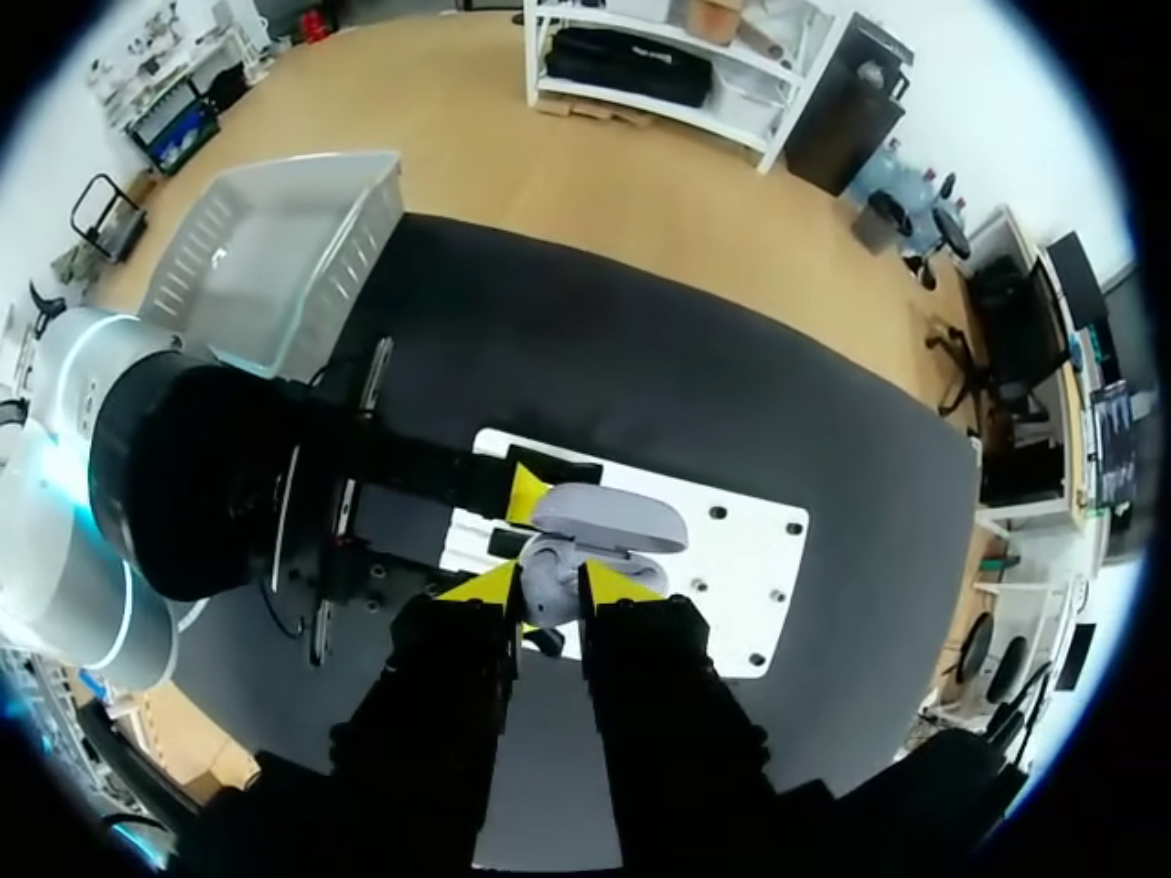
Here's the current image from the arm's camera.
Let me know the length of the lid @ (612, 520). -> Approximately 1.8 inches
